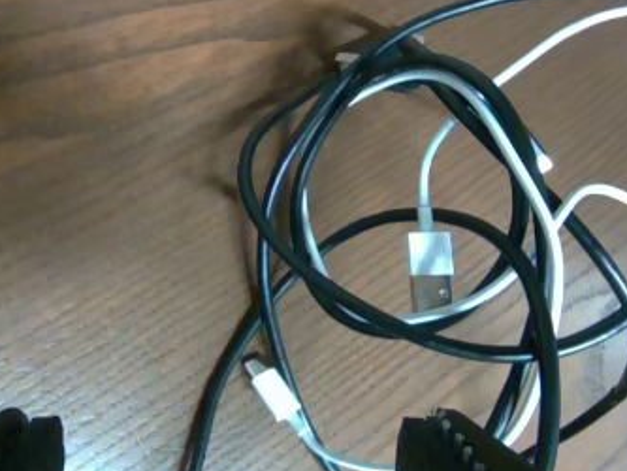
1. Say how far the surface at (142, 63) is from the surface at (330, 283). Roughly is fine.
Best guess: 4 in.
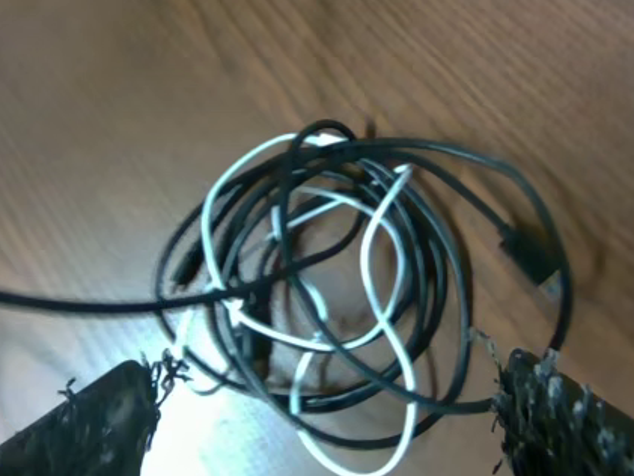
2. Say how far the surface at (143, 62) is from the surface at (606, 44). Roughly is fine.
Best guess: 10 in.
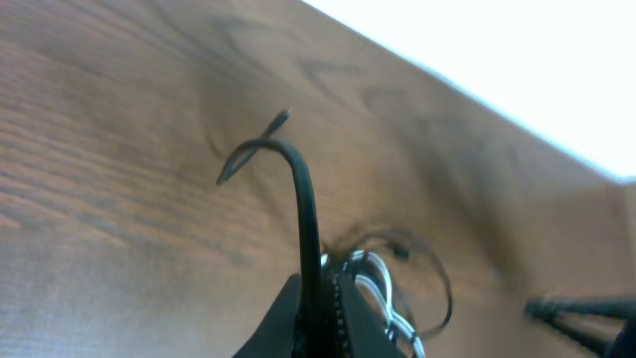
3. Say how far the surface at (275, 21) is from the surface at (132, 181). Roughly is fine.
Best guess: 10 in.
